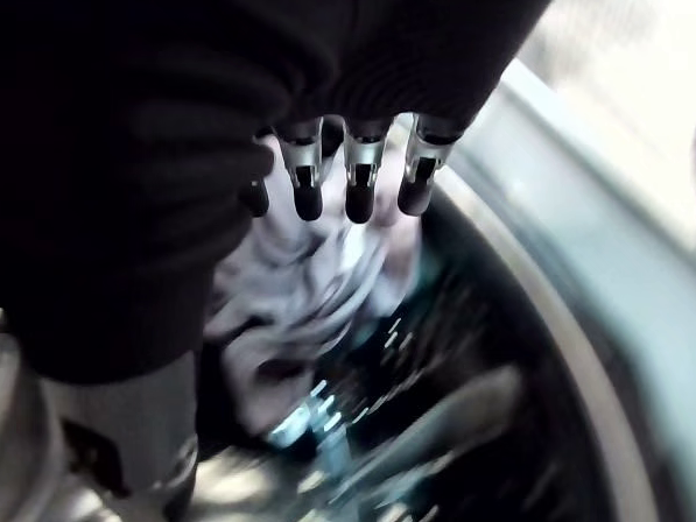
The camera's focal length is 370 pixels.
How distant is the spot at (x=433, y=471) from the spot at (x=464, y=425)? Measure in millimeters. 20
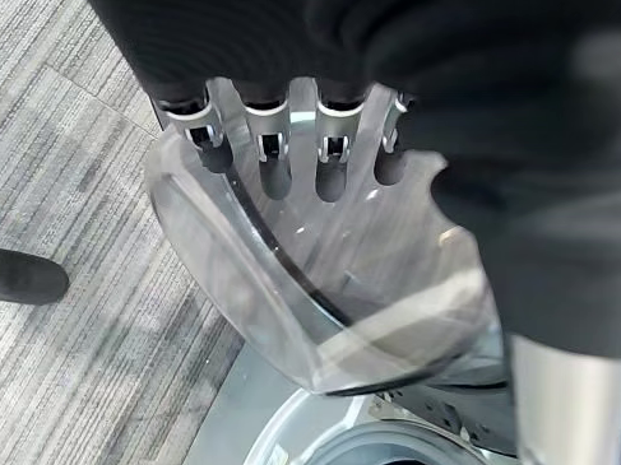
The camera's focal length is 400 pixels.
How distant is the spot at (x=112, y=455) from the spot at (x=189, y=159)? Measure in millimeters. 585
